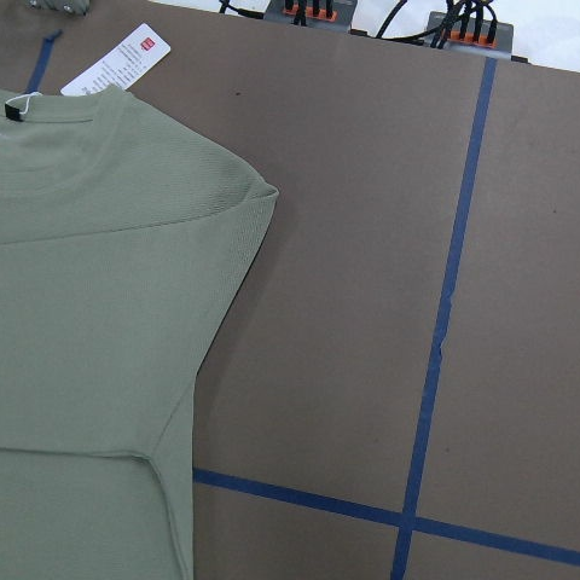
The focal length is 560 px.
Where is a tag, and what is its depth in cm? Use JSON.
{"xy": [141, 48], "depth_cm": 51.1}
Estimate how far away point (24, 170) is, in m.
0.485
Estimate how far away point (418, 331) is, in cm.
44.6
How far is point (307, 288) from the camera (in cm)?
45.7
